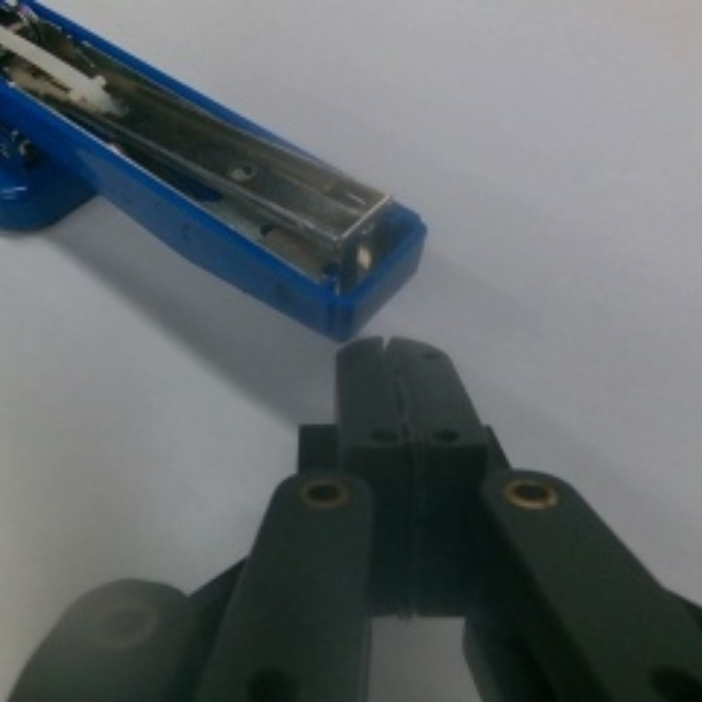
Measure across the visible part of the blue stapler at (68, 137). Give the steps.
Actual size: about 4.6 cm
Endpoints: (18, 230), (117, 48)
Size in pixels = sqrt((117 - 18)^2 + (230 - 48)^2) = 207 px
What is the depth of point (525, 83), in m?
0.191
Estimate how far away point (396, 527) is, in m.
0.077
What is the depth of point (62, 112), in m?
0.127
